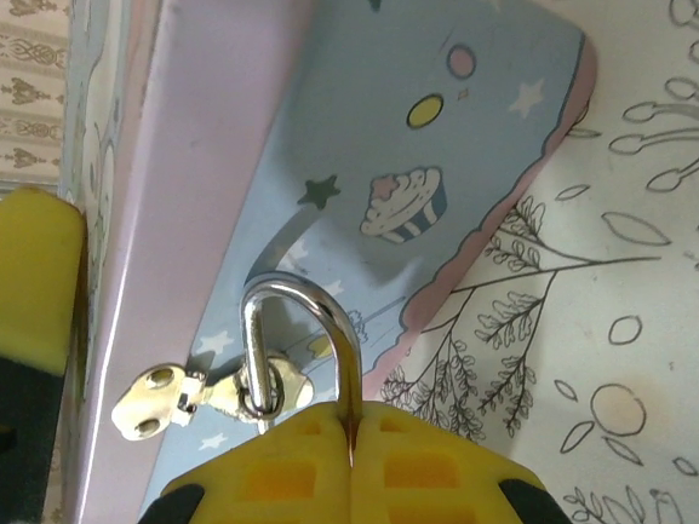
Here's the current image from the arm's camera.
[request] Checking: how far is the spot at pixel [304, 322] from my camera right now? Roughly is fine.
[reply] ~0.10 m
[request] Distance of the spot at pixel [171, 459] from the lens? Roughly is fine.
[reply] ~0.11 m
[request] Which sits in front relative to the camera, the spot at pixel [348, 91] or the spot at pixel [24, 157]?
[reply] the spot at pixel [348, 91]
[request] Tell me the distance from the viewpoint to the spot at pixel [601, 64]. Roughly is fine.
[reply] ~0.08 m
[request] Give me the range from the camera to the spot at pixel [26, 270]. Roughly is fine.
[reply] ~0.09 m
[request] From the camera, how far is the spot at pixel [172, 263]? Roughly is fine.
[reply] ~0.07 m
[request] Judging from the image, how far is the spot at pixel [304, 322] from the spot at pixel [171, 459]? Roughly is fine.
[reply] ~0.04 m
